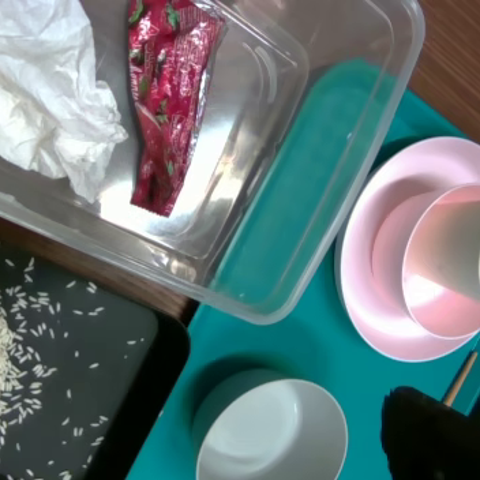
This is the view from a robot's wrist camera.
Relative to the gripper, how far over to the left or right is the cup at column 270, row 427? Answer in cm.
Estimate: 8.0 cm to the right.
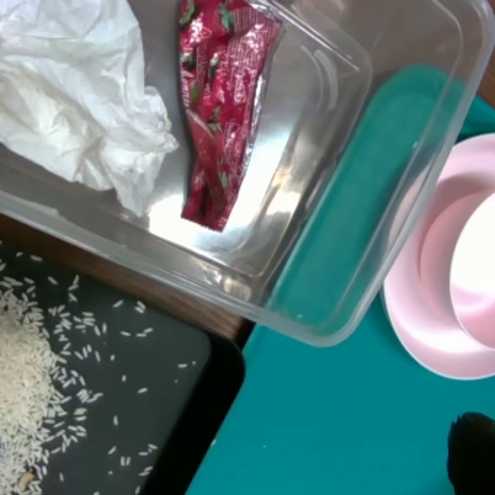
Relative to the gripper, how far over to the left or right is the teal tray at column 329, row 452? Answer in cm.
Estimate: 8.0 cm to the right.
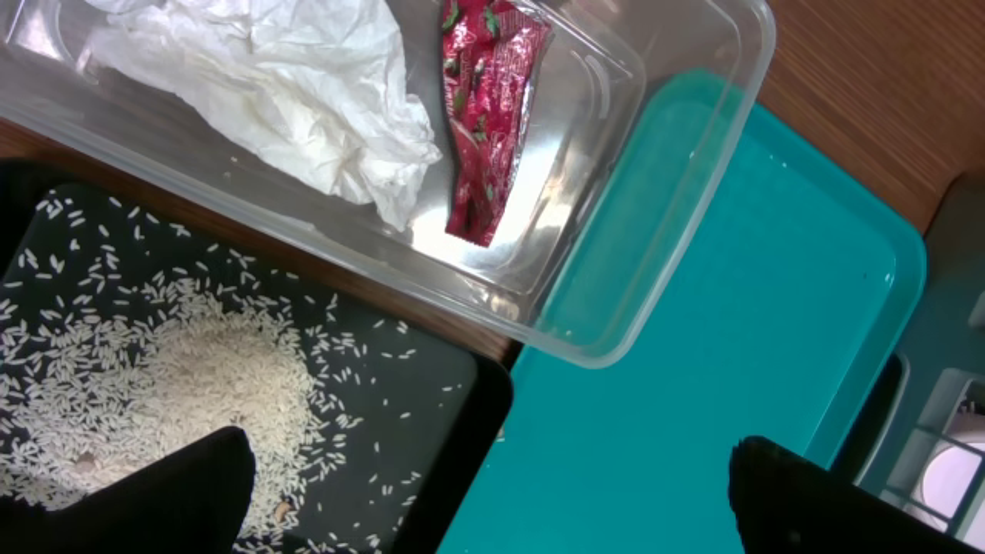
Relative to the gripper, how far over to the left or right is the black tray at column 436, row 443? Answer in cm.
Estimate: 3.7 cm to the left.
